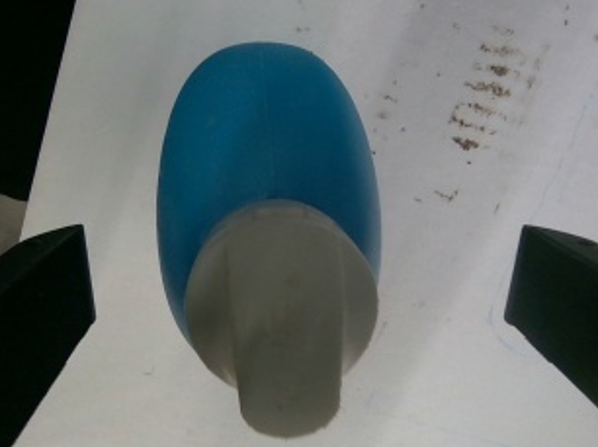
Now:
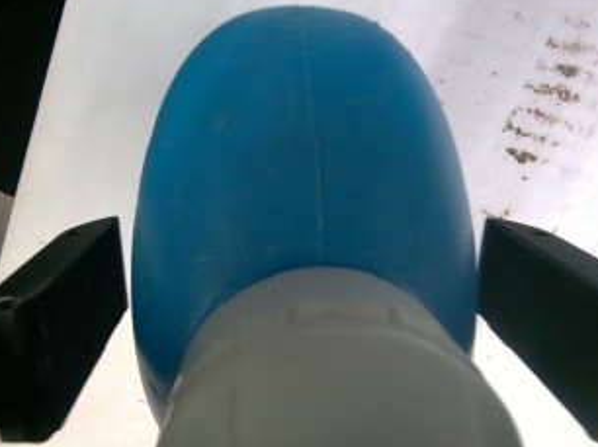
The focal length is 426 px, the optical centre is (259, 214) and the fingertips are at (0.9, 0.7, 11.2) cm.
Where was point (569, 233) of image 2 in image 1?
[510, 207]
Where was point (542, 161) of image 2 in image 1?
[483, 147]
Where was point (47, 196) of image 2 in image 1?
[57, 194]
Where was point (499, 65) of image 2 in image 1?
[442, 67]
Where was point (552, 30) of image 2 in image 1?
[484, 37]
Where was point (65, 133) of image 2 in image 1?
[72, 138]
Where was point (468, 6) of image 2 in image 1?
[412, 19]
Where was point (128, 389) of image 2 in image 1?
[134, 360]
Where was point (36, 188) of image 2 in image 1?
[47, 186]
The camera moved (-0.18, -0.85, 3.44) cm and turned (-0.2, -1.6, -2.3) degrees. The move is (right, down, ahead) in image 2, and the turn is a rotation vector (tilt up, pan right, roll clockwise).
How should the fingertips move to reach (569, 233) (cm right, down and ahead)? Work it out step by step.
Match in image 1: (510, 207)
Lens distortion: small
Without the rotation = (510, 207) rotated by (0.2, 1.6, 2.3) degrees = (526, 216)
Disparity in x = 526 − 569 = -43 px
Pixels from centre = 526 − 259 = 267 px
Depth = (focal length × move right − pixels from centre × move ahead) / disparity = (426 × (-0.18) − 267 × 3.44) / (-43) = (-76.68 − 918.48) / (-43) = -995.16 / (-43) = 23.1 cm
Right of the camera ≈ 17.0 cm
Down from the camera ≈ 1.0 cm
Offset = (right, down, depth) − fingertips = (17.0, 1.0, 23.1) − (0.9, 0.7, 11.2) = (16.1, 0.3, 11.9) cm
Would the fingertips close on that exact spot? no
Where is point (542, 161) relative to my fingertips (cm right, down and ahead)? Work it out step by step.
Match in image 1: (483, 147)
Lens distortion: small
Without the rotation = (483, 147) rotated by (0.2, 1.6, 2.3) degrees = (501, 154)
Disparity in x = 501 − 542 = -41 px
Pixels from centre = 501 − 259 = 242 px
Depth = (focal length × move right − pixels from centre × move ahead) / disparity = (426 × (-0.18) − 242 × 3.44) / (-41) = (-76.68 − 832.48) / (-41) = -909.16 / (-41) = 22.2 cm
Right of the camera ≈ 14.9 cm
Down from the camera ≈ -2.8 cm
Offset = (right, down, depth) − fingertips = (14.9, -2.8, 22.2) − (0.9, 0.7, 11.2) = (14.0, -3.5, 11.0) cm
Would the fingertips close on that exact spot? no
